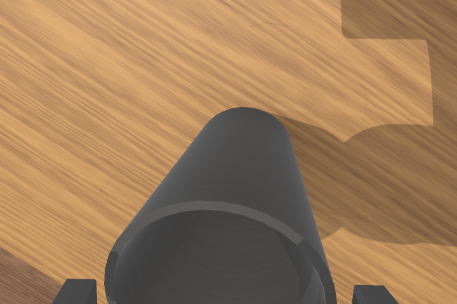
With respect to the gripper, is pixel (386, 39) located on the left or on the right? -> right
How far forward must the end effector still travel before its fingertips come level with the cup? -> 7.7cm
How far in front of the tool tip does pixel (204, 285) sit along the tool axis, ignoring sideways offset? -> 5.0cm
